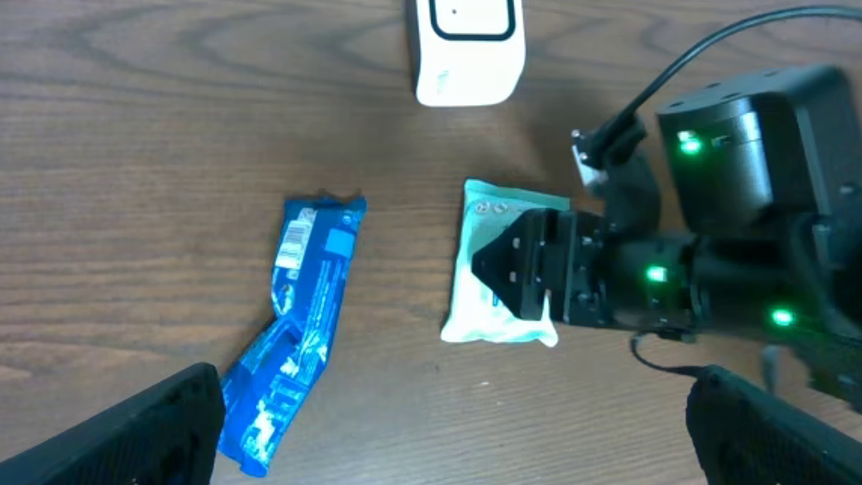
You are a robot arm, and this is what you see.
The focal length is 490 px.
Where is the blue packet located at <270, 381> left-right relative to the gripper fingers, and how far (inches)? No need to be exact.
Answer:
4 to the left
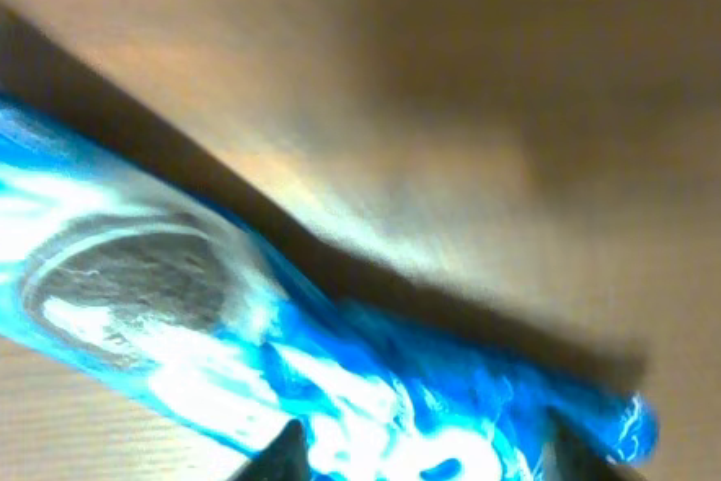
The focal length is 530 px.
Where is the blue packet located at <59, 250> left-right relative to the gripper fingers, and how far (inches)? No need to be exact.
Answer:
3 to the left
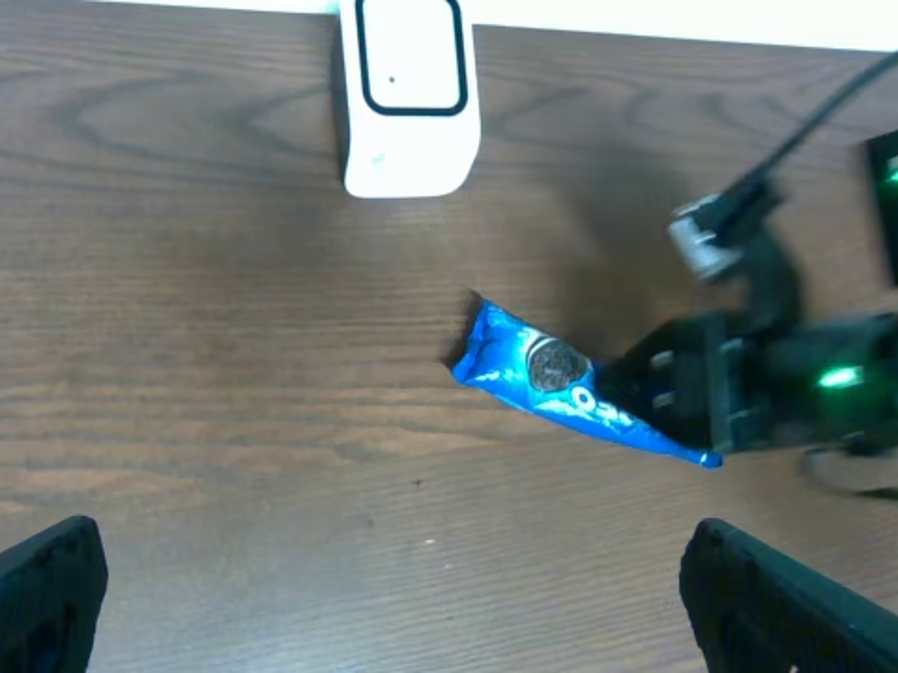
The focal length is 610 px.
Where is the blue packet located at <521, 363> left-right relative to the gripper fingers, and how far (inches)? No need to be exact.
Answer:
3 to the right
